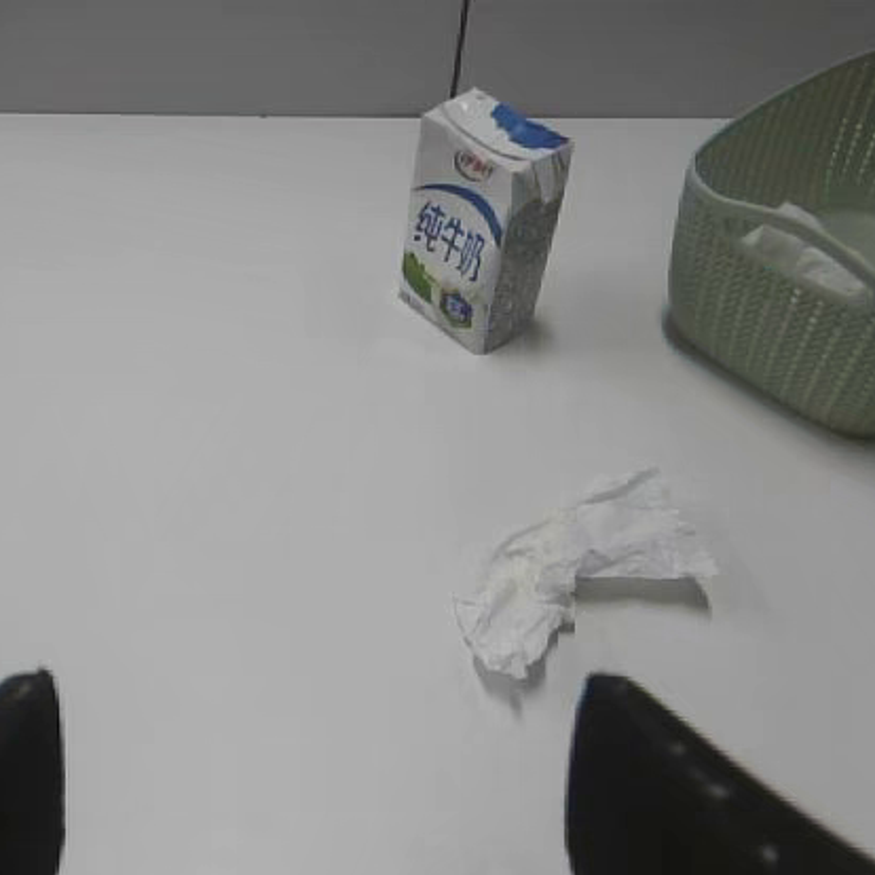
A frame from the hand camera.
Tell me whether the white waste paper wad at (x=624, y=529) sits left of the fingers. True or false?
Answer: False
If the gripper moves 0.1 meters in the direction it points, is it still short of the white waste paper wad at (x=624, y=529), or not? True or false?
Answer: True
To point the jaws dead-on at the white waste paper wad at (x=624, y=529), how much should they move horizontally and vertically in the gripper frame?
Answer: Right by 0.132 meters / down by 0.098 meters
